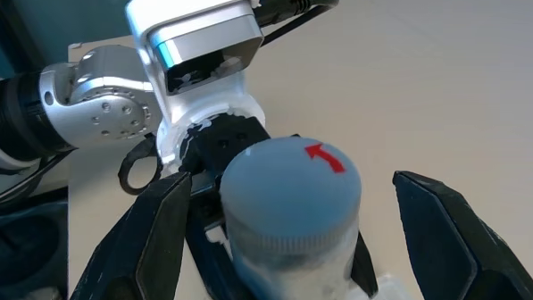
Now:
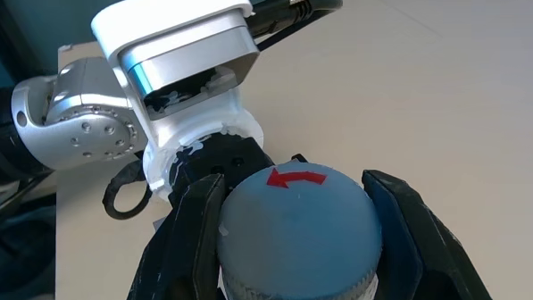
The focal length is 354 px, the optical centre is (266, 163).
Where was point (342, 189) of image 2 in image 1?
moved
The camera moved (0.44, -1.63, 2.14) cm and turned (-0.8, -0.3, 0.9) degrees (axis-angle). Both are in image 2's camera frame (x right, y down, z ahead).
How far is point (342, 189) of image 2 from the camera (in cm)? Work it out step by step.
In image 1: it moved, so can't triangulate
Depth by eye: about 11.6 cm
